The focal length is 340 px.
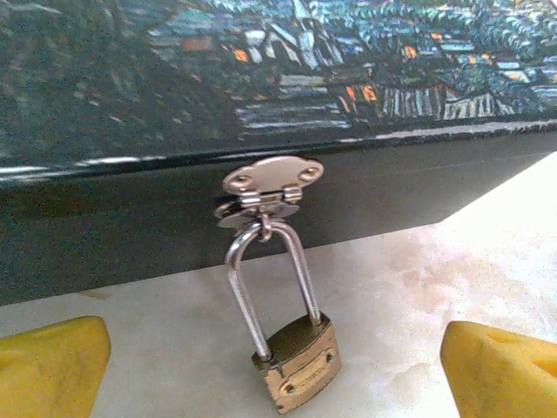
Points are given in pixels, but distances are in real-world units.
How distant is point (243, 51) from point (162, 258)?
7.1cm

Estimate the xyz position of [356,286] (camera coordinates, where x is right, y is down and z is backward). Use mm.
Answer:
(38, 34, -154)

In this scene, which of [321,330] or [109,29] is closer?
[109,29]

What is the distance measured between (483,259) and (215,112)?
16.6cm

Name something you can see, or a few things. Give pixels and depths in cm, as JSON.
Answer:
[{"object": "padlock", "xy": [299, 364], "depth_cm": 11.3}, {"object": "hasp", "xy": [270, 178], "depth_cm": 7.6}, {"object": "counter", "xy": [418, 287], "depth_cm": 16.0}, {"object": "tin box", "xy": [261, 78], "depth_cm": 7.8}]

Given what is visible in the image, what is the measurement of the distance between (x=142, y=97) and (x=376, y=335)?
130 millimetres

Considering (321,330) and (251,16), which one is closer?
(251,16)

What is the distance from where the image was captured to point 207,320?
13.4cm

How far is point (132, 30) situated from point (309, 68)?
0.04m

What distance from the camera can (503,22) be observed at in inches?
4.34

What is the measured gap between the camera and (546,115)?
0.310 feet

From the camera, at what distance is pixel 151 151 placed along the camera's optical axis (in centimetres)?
6.4

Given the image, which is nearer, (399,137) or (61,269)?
(399,137)

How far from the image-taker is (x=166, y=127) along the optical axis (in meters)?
0.07

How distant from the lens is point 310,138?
7.4cm

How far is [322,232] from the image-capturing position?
5.33 inches

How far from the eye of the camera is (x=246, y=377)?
129mm

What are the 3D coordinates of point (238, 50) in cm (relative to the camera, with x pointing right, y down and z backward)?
(-0.8, -3.8, -8.0)
